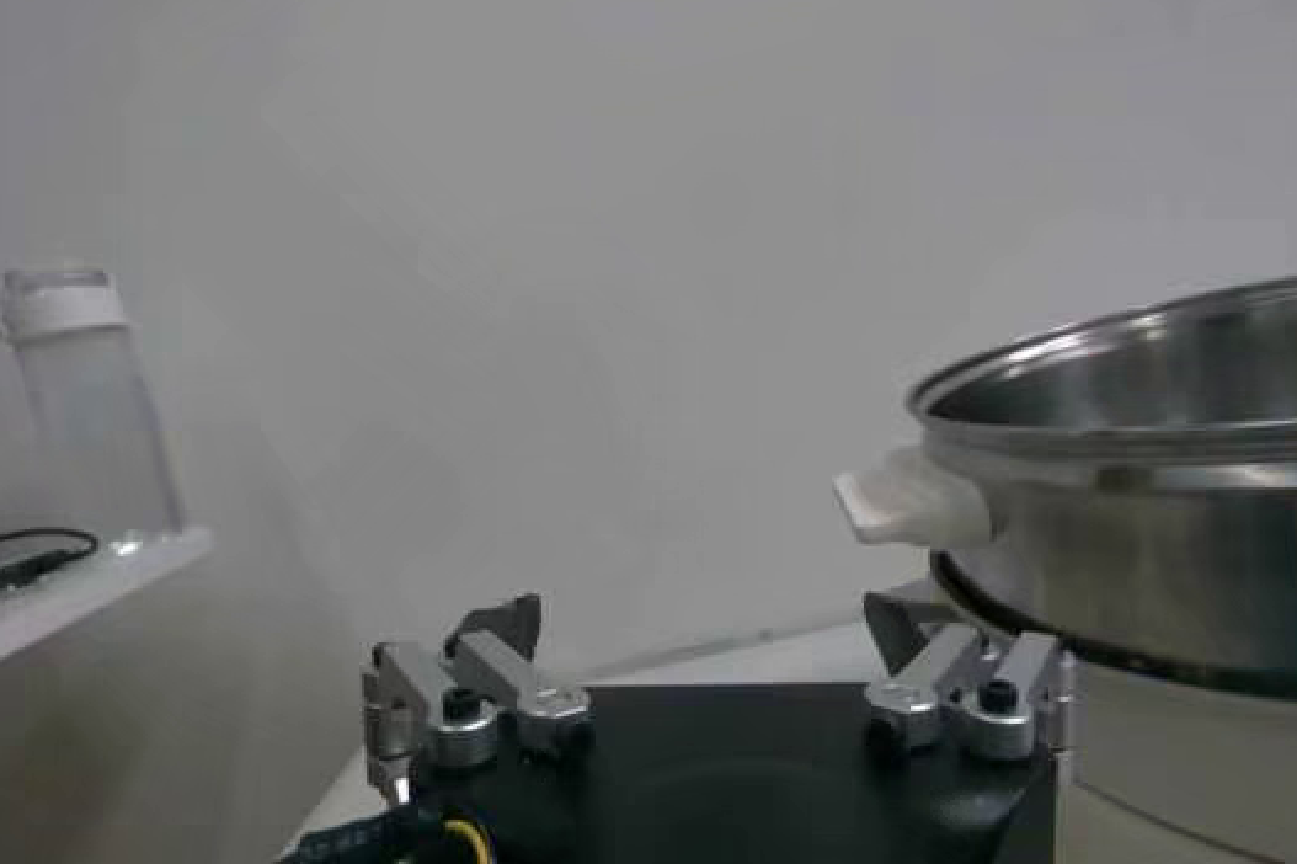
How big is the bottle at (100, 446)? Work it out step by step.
Physical span: about 19.9 cm
Endpoints: (46, 271), (131, 543)
Apparent span = sqrt((131 - 46)^2 + (543 - 271)^2) = 285 px
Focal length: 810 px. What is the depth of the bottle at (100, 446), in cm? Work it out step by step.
Depth = focal length * physical span / apparent span = 810 * 19.9 / 285 = 56.6 cm
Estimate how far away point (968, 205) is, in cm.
62.2
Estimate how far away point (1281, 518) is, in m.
0.196
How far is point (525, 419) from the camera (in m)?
0.655
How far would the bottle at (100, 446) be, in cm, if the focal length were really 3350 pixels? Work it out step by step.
Depth = focal length * physical span / apparent span = 3350 * 19.9 / 285 = 233.9 cm
